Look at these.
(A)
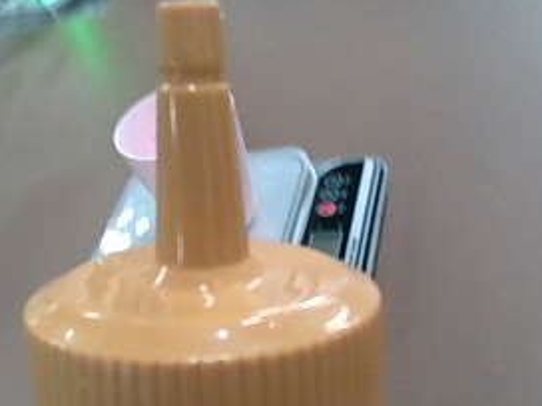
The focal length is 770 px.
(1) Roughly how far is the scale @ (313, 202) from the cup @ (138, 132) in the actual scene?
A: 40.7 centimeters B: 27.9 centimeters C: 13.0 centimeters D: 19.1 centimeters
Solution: C
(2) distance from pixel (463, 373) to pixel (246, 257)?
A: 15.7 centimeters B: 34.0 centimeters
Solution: B
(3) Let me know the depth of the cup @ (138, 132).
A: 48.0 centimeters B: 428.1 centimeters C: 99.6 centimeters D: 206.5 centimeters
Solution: A
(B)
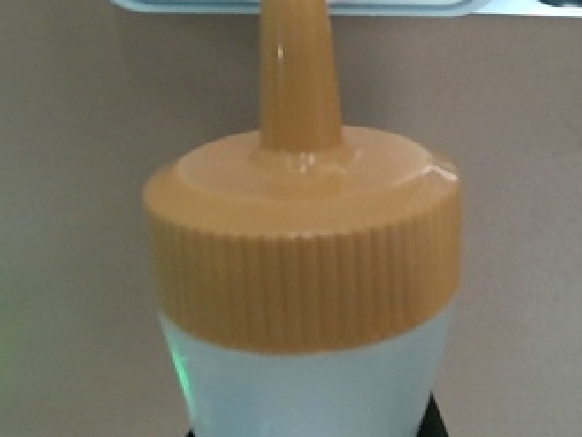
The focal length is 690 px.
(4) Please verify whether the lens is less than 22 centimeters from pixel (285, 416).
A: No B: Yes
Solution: B
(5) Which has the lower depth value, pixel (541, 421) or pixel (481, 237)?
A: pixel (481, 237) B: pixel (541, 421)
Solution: A
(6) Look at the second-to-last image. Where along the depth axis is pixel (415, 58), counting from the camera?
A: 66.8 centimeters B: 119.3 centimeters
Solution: A
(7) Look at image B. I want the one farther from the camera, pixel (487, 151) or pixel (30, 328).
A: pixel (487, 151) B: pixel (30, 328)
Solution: B
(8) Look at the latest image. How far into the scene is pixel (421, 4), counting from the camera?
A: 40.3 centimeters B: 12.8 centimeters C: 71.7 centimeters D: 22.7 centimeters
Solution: D
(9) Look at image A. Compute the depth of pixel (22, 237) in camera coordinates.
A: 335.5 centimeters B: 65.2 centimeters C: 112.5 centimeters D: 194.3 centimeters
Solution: B
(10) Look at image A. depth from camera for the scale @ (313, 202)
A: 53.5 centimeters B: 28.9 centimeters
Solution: A
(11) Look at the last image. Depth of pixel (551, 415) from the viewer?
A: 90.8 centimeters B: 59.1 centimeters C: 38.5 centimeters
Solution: C
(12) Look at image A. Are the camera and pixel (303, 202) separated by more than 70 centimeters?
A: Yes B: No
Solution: B
